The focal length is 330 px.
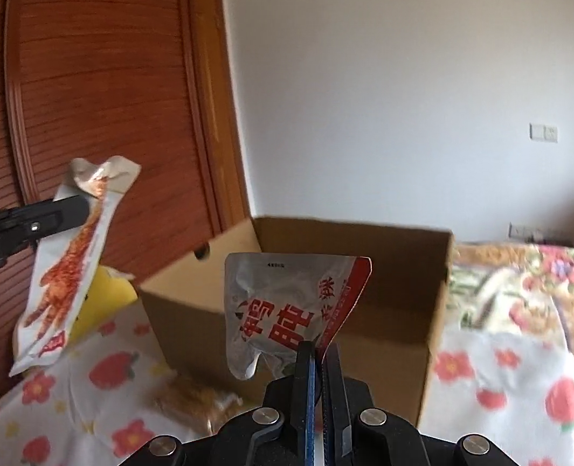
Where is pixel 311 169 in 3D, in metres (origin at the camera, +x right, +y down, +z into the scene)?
(0.157, -0.410, 2.130)

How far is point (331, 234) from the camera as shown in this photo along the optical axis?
0.455 metres

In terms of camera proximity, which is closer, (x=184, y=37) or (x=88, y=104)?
(x=88, y=104)

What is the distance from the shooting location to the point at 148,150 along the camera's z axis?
3.291 ft

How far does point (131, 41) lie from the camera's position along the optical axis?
863 millimetres

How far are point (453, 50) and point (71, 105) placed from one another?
174.8 centimetres

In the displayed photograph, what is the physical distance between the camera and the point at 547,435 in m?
0.193

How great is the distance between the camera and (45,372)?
0.373 meters

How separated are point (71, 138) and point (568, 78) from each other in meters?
2.177

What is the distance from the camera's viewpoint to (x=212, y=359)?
1.023 ft

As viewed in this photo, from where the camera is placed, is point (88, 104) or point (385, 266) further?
point (88, 104)

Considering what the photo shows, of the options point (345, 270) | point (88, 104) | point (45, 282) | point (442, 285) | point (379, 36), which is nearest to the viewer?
point (345, 270)

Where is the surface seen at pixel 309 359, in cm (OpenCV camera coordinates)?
(0.7, 4.1, 10.3)

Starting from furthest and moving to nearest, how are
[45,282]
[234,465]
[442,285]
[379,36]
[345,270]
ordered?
[379,36], [442,285], [45,282], [345,270], [234,465]

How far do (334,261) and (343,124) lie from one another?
1.928 metres

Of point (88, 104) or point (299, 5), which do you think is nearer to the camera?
point (88, 104)

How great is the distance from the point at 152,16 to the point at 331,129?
1.292m

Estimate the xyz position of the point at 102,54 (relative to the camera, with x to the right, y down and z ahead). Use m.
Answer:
(-0.562, -0.547, 0.785)

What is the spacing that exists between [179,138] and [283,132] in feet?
3.653

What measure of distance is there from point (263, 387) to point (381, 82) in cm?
182.7

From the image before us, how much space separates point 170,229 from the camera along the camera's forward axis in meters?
1.114

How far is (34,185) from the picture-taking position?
66.8 cm

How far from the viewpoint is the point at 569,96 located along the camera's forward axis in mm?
1180
